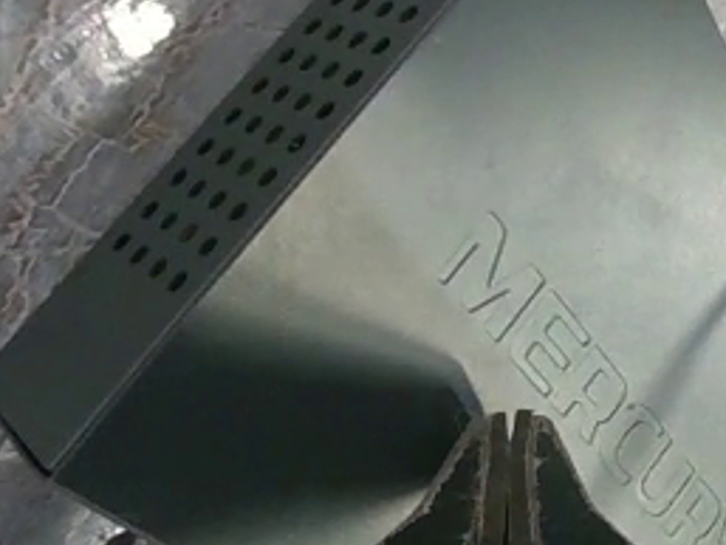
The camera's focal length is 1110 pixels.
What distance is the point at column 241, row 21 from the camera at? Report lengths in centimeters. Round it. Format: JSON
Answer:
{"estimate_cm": 14}
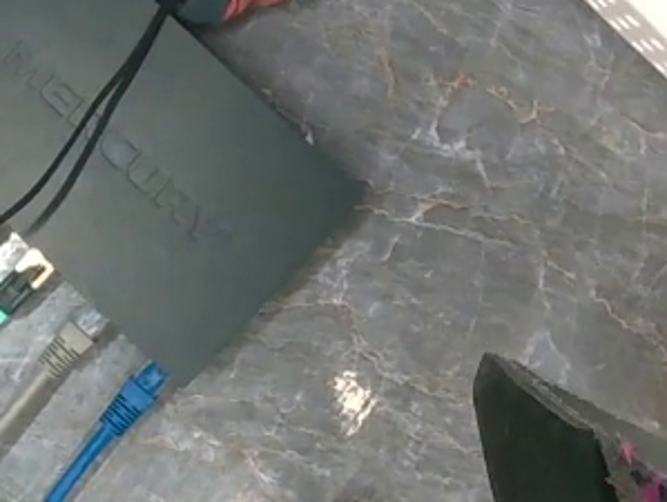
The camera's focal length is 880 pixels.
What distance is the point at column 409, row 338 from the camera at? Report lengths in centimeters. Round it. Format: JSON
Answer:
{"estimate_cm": 35}
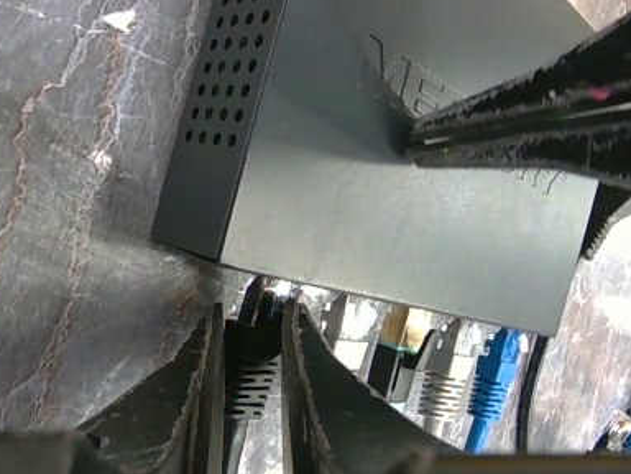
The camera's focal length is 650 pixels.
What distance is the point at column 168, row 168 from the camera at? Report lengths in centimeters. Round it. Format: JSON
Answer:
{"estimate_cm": 14}
